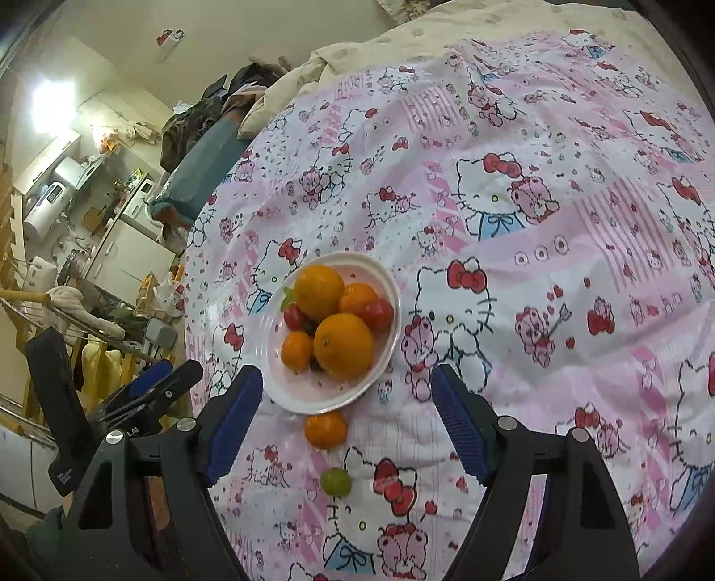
Of the two, the spot at pixel (439, 225) and the spot at pixel (578, 308), which one is farther back?
1. the spot at pixel (578, 308)
2. the spot at pixel (439, 225)
Answer:
2.
Depth ordering question: the spot at pixel (333, 226) in front of the spot at pixel (310, 371) relative to the camera?
1. Yes
2. No
Answer:
2.
What depth does the camera see the spot at pixel (277, 416) at?
1. 0.561m
2. 0.092m
3. 0.168m
4. 0.307m
Answer:
4.
Where along the depth axis is the spot at pixel (494, 178), counting from the camera?
1. 0.116m
2. 0.268m
3. 0.077m
4. 0.177m
Answer:
2.
what depth is the spot at pixel (338, 466) at
1. 1.016m
2. 0.241m
3. 2.086m
4. 0.495m
Answer:
2.
